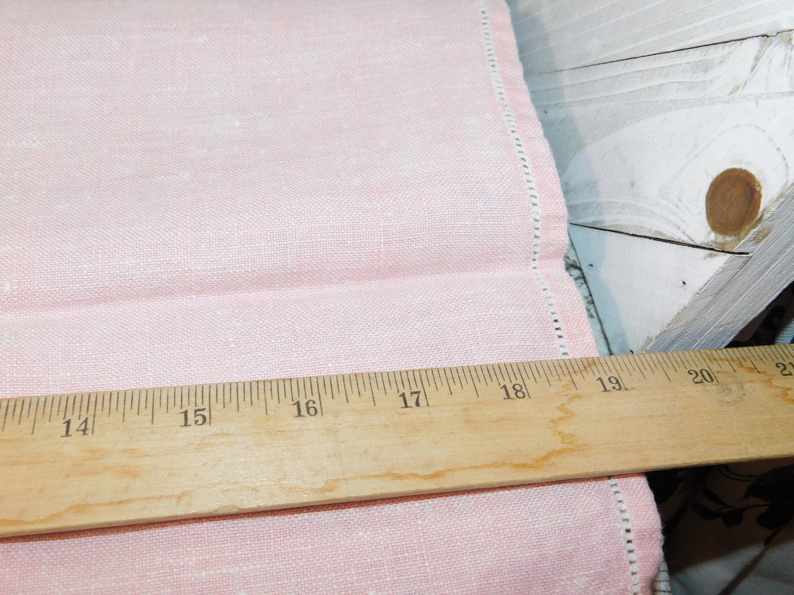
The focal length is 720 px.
How far should the jaws open to grab the round wood knot? A rough figure will do.
Answer: approx. 18 millimetres
